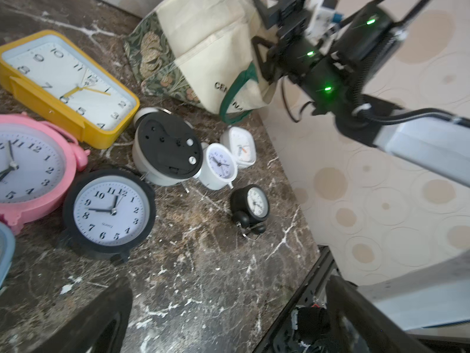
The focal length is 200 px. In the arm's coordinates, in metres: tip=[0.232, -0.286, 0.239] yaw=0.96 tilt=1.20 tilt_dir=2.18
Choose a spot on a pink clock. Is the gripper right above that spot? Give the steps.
Pink clock: at (7, 166)
Going straight down, the gripper lands at: (104, 307)
Error right in the image ≈ -0.137 m
Error up in the image ≈ 0.113 m
Image right, in the arm's axes = (cos(yaw), sin(yaw)) = (cos(0.96), sin(0.96)) = (0.574, 0.819)
Image up, in the arm's axes = (-sin(yaw), cos(yaw)) = (-0.819, 0.574)
Move = error right × image right + error up × image up = -0.137 × (0.574, 0.819) + 0.113 × (-0.819, 0.574) = (-0.171, -0.047) m
Target = tip + move = (0.232, -0.286) + (-0.171, -0.047) = (0.061, -0.333) m
Distance to move = √((-0.171)² + (-0.047)²) = 0.177 m
Lined up (within 0.02 m)? 0.177 ≥ 0.02, so no
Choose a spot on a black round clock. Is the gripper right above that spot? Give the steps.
Black round clock: at (109, 210)
Going straight down, the gripper lands at: (104, 307)
Error right in the image ≈ -0.032 m, ignoring height (the point only appears right of the landing spot because of the viewpoint)
Error up in the image ≈ 0.097 m
Image right, in the arm's axes = (cos(yaw), sin(yaw)) = (cos(0.96), sin(0.96)) = (0.574, 0.819)
Image up, in the arm's axes = (-sin(yaw), cos(yaw)) = (-0.819, 0.574)
Move = error right × image right + error up × image up = -0.032 × (0.574, 0.819) + 0.097 × (-0.819, 0.574) = (-0.098, 0.029) m
Target = tip + move = (0.232, -0.286) + (-0.098, 0.029) = (0.134, -0.257) m
Distance to move = √((-0.098)² + 0.029²) = 0.102 m
Lined up (within 0.02 m)? 0.102 ≥ 0.02, so no
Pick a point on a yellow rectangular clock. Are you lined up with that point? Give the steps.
Yellow rectangular clock: at (68, 89)
Going straight down, the gripper lands at: (104, 307)
Error right in the image ≈ -0.131 m
Error up in the image ≈ 0.238 m
Image right, in the arm's axes = (cos(yaw), sin(yaw)) = (cos(0.96), sin(0.96)) = (0.574, 0.819)
Image up, in the arm's axes = (-sin(yaw), cos(yaw)) = (-0.819, 0.574)
Move = error right × image right + error up × image up = -0.131 × (0.574, 0.819) + 0.238 × (-0.819, 0.574) = (-0.270, 0.029) m
Target = tip + move = (0.232, -0.286) + (-0.270, 0.029) = (-0.038, -0.257) m
Distance to move = √((-0.270)² + 0.029²) = 0.272 m
Lined up (within 0.02 m)? 0.272 ≥ 0.02, so no
